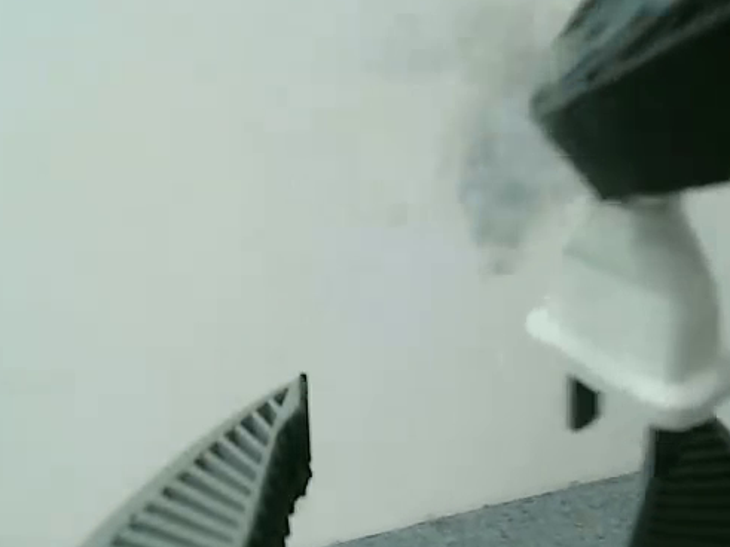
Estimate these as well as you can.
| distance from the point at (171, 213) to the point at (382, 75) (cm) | 17.3 |
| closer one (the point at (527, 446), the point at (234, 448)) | point at (234, 448) |
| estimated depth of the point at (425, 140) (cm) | 46.5 |
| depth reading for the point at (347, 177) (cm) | 46.8 |
